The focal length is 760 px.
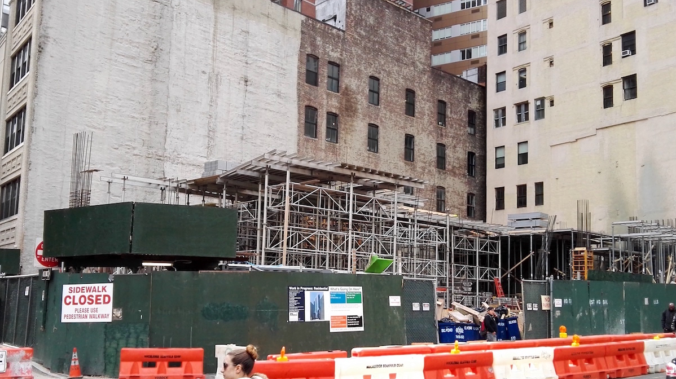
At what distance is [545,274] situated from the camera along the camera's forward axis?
137 feet

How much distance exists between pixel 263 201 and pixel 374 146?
53.0 ft

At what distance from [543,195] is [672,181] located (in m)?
8.70

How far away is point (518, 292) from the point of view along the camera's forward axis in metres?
45.0

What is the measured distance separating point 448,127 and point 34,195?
2770 centimetres

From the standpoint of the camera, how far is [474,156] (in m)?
52.8

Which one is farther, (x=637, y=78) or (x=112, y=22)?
(x=637, y=78)

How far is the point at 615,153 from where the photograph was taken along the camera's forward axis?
45.4 m

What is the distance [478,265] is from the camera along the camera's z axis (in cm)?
4148

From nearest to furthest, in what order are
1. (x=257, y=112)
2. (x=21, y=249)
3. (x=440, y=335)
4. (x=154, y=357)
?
(x=154, y=357)
(x=440, y=335)
(x=21, y=249)
(x=257, y=112)

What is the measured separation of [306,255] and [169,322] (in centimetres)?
1485

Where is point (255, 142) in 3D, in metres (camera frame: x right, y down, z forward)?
(-4.23, -2.42, 39.12)

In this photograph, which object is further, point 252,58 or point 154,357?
point 252,58

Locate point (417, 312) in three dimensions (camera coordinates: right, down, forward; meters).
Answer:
(2.22, 3.42, 20.95)

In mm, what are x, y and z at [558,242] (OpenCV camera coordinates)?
(13279, 3206, 45039)

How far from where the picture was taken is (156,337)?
17.1 m

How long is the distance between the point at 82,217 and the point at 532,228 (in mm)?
28140

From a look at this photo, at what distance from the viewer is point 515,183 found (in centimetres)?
5058

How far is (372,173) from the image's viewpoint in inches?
1173

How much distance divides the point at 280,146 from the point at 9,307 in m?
20.1

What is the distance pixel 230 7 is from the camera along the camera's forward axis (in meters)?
39.5

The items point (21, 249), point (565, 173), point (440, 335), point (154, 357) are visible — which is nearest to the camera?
point (154, 357)

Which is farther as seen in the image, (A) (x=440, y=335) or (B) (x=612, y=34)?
(B) (x=612, y=34)
